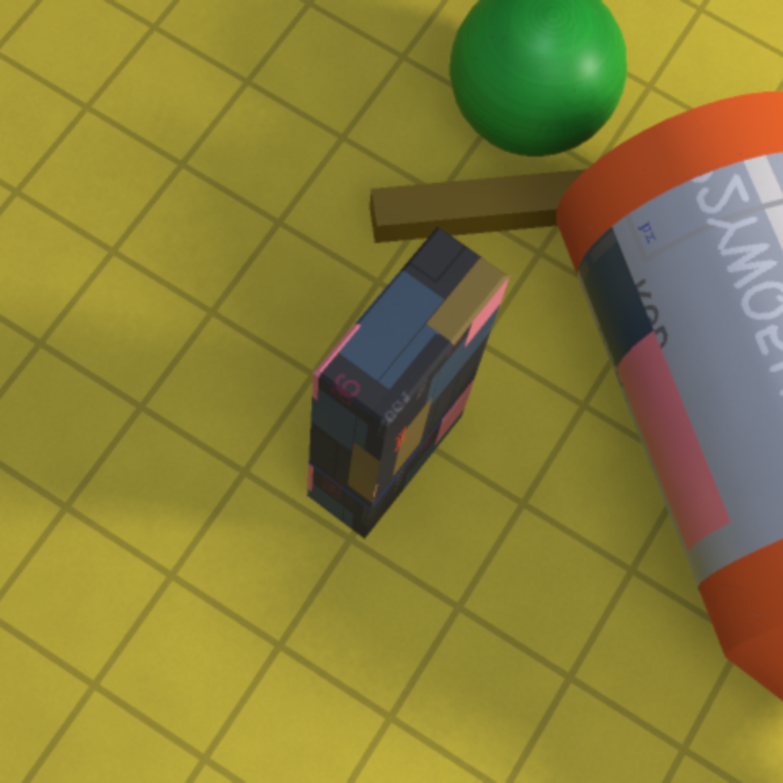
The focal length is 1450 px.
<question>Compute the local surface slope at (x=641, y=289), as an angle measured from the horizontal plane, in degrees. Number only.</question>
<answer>59</answer>
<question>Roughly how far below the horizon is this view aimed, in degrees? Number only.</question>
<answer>69</answer>
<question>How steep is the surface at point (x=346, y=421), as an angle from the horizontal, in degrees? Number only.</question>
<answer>90</answer>
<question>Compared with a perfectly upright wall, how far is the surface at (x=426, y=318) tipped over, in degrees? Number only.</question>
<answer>90</answer>
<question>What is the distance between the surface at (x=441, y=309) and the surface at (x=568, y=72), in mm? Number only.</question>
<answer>96</answer>
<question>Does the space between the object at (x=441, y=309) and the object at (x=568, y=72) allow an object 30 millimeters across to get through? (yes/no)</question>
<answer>Yes.</answer>
